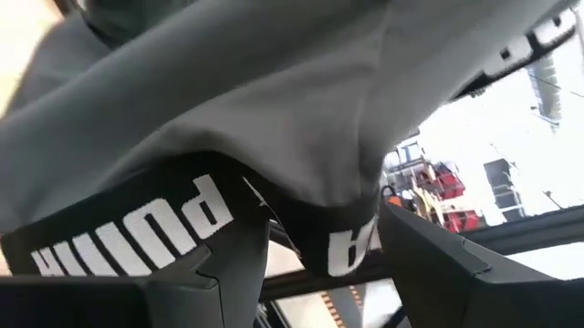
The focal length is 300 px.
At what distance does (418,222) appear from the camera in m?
0.086

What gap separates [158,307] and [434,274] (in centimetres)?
6.0

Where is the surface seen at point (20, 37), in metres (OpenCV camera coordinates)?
(-0.353, -0.167, 0.378)

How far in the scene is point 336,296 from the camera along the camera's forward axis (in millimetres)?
2419

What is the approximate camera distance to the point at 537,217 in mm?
369

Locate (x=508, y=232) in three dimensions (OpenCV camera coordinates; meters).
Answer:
(0.275, 0.085, 0.376)

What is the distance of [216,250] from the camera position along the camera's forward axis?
0.068 meters

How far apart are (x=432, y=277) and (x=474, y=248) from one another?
0.012m

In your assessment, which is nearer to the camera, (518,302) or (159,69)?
(518,302)

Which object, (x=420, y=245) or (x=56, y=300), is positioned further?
(x=420, y=245)

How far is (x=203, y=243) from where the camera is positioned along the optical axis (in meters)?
0.071

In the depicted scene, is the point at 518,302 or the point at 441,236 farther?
the point at 441,236

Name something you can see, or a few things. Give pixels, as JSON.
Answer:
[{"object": "waistband", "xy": [137, 224]}]

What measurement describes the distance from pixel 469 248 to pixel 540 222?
398 mm

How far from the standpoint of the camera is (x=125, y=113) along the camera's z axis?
0.325 ft

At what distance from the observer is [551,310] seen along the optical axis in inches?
1.66

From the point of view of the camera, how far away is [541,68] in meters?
3.282

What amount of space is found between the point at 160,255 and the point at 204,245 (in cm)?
4.1
